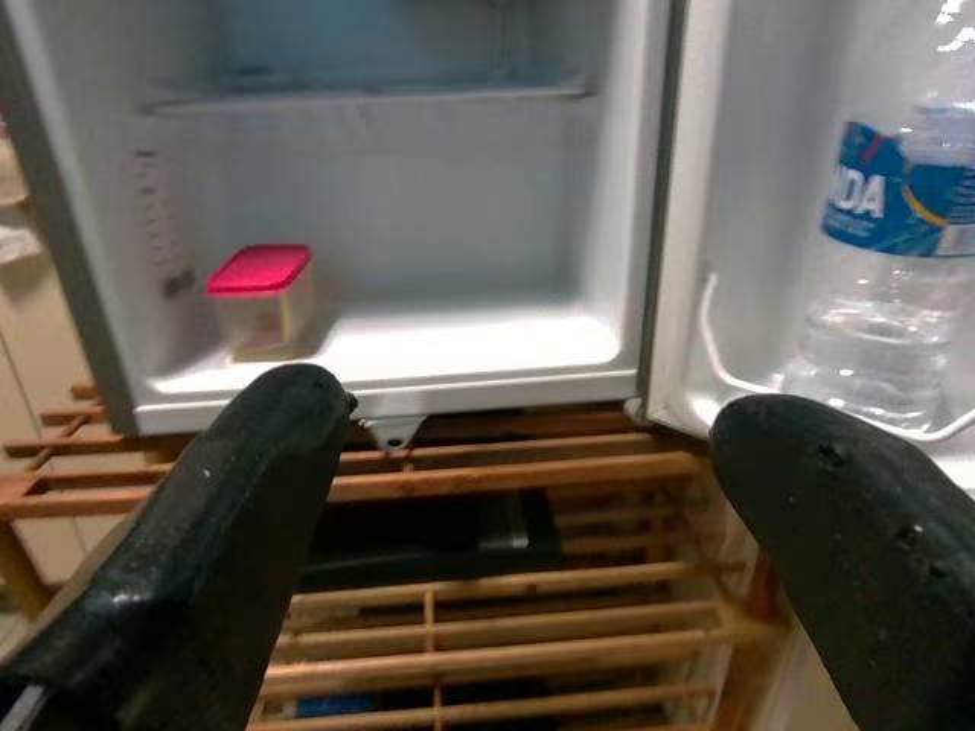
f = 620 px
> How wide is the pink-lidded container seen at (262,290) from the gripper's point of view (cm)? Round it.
8 centimeters.
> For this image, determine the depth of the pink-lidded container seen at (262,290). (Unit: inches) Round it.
18 inches.
